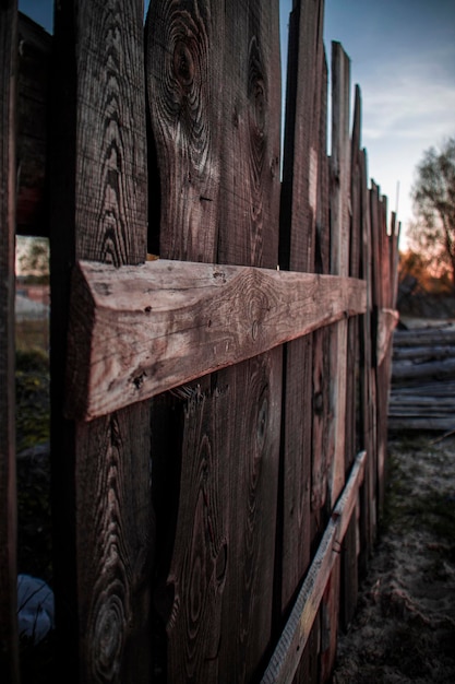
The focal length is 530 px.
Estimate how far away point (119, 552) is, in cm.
56.1
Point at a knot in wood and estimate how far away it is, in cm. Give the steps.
Pixel: (183, 65)
Opposite edges: (180, 40), (187, 89)
Size in pixels = √((187 − 180)² + (89 − 40)²) = 49 px
Physical size ≈ 5.6 cm
Depth = focal length × physical size ÷ size in pixels = 530 × 5.6 ÷ 49 = 60.6 cm
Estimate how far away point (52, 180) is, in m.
0.506
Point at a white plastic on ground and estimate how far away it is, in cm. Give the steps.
Pixel: (34, 608)
Opposite edges: (30, 575), (38, 643)
Size in pixels = √((38 − 30)² + (643 − 575)²) = 68 px
Physical size ≈ 15.9 cm
Depth = focal length × physical size ÷ size in pixels = 530 × 15.9 ÷ 68 = 123.9 cm
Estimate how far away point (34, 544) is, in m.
1.740
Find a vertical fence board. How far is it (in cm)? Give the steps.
Pixel: (343, 326)
Opposite edges: (321, 680), (343, 50)
Size in pixels = √((343 − 321)² + (680 − 50)²) = 630 px
Physical size ≈ 153.2 cm
Depth = focal length × physical size ÷ size in pixels = 530 × 153.2 ÷ 630 = 128.9 cm
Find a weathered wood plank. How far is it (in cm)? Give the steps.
Pixel: (298, 257)
Opposite edges: (298, 677), (303, 6)
Size in pixels = √((303 − 298)² + (677 − 6)²) = 671 px
Physical size ≈ 121.1 cm
Depth = focal length × physical size ÷ size in pixels = 530 × 121.1 ÷ 671 = 95.7 cm
